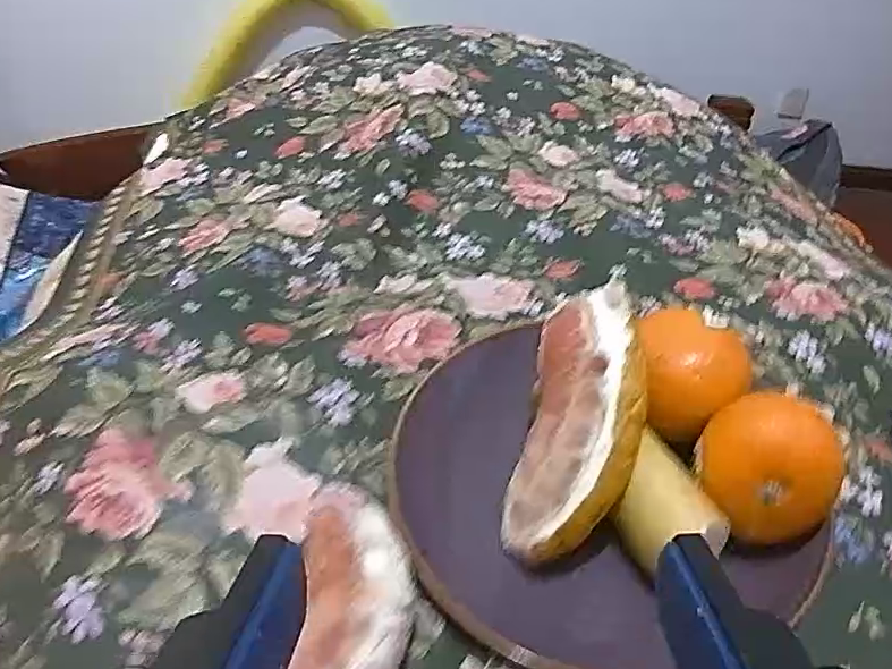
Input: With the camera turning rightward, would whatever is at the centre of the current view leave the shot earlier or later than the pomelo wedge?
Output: earlier
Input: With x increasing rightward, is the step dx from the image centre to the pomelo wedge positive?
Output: yes
